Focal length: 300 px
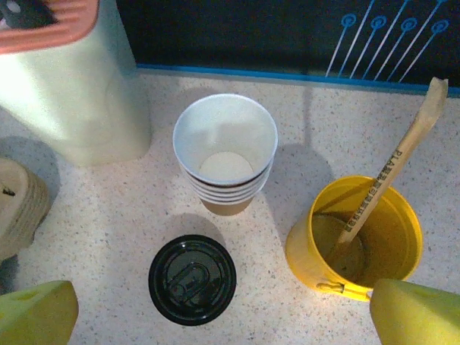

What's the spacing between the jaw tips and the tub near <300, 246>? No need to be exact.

0.21m

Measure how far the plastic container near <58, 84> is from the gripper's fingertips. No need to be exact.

0.24m

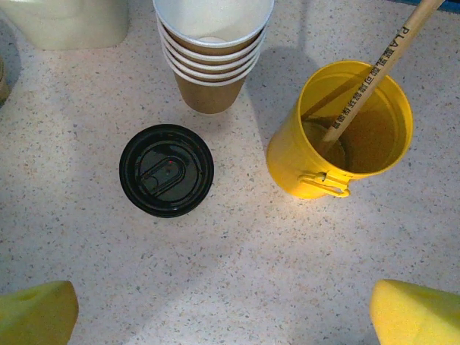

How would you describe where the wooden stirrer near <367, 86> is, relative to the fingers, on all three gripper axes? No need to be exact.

right by 0.12m, up by 0.04m, forward by 0.18m

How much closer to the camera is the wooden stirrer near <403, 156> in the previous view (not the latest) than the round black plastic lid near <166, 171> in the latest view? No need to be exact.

0.06m

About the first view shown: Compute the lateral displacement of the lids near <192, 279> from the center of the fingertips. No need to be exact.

left by 0.03m

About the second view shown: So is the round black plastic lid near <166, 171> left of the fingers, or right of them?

left

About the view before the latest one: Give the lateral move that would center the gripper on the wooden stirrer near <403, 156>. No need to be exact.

right by 0.15m

